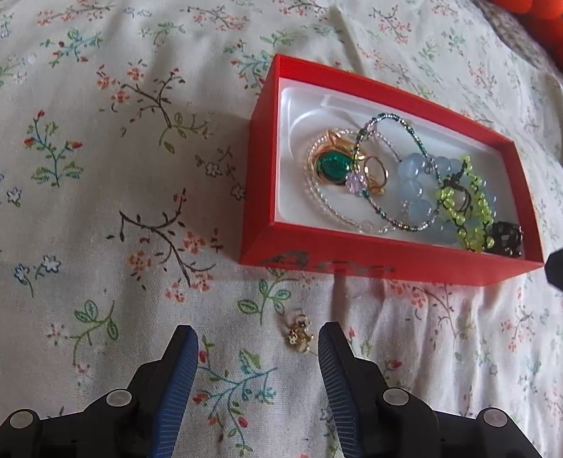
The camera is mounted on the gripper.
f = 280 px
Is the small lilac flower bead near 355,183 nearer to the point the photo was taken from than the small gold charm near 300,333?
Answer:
Yes
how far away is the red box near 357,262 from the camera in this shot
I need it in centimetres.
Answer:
Approx. 15.7 cm
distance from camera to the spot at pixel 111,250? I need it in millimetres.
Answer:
Approx. 140 mm
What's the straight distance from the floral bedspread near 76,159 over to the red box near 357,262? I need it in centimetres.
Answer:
Approx. 15.1 cm
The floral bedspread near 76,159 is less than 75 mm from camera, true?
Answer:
No
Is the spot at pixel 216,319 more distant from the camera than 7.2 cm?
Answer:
Yes
